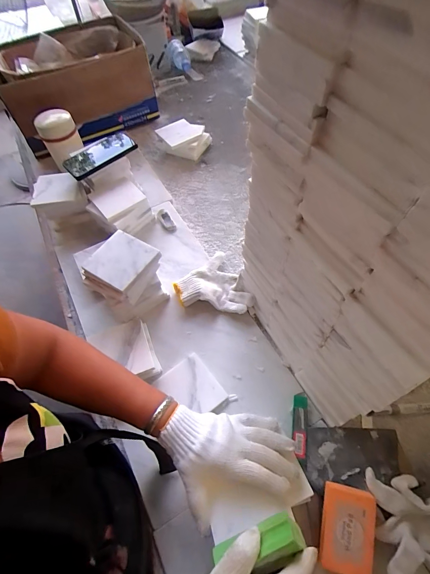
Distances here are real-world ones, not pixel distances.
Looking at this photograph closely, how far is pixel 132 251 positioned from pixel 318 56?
1.329 feet

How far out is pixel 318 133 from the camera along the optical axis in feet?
0.856

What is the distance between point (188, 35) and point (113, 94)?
695 millimetres

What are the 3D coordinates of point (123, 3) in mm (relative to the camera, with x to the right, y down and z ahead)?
(-295, -910, 992)

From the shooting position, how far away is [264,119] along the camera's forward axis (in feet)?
1.009

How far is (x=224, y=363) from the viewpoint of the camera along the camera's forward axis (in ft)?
1.886

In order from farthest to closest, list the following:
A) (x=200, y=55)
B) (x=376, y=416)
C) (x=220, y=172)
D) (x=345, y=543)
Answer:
(x=200, y=55)
(x=220, y=172)
(x=376, y=416)
(x=345, y=543)

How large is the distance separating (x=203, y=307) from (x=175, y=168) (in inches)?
18.61

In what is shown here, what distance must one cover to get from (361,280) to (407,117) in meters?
0.149

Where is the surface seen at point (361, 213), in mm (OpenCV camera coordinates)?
(124, -61, 260)

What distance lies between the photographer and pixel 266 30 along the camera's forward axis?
0.268 meters

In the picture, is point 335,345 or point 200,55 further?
point 200,55

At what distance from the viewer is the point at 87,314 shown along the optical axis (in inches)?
25.79

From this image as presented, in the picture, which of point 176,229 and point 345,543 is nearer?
point 345,543

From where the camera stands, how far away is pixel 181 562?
430 millimetres

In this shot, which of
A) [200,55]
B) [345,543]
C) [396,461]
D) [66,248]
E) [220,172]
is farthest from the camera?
[200,55]

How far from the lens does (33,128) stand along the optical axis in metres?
0.806

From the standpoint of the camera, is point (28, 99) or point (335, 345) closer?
point (335, 345)

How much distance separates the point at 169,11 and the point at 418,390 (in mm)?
1524

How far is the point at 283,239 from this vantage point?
1.318 ft

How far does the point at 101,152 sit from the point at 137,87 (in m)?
0.313

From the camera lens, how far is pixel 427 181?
197 mm

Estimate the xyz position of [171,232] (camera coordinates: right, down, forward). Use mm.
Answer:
(-106, -132, 752)
